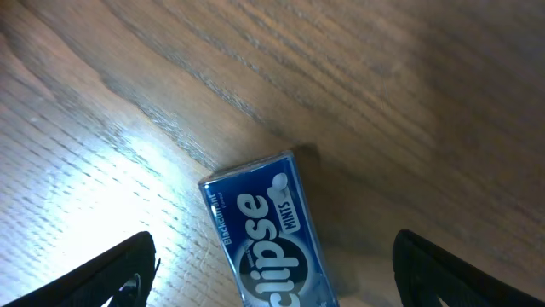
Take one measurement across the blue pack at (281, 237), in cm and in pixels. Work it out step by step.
Real size ≈ 3.5 cm
Opposite edges: (227, 254), (312, 228)
Size in the image = √((312 − 227)² + (254 − 228)²) = 89 px
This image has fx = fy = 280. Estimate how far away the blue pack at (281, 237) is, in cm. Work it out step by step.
Depth = focal length × real size ÷ size in the image = 280 × 3.5 ÷ 89 = 11.0 cm
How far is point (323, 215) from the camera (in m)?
0.131
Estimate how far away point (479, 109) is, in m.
0.126
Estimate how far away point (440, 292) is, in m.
0.067
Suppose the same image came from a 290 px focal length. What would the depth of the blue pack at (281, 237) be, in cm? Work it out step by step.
Depth = focal length × real size ÷ size in the image = 290 × 3.5 ÷ 89 = 11.4 cm
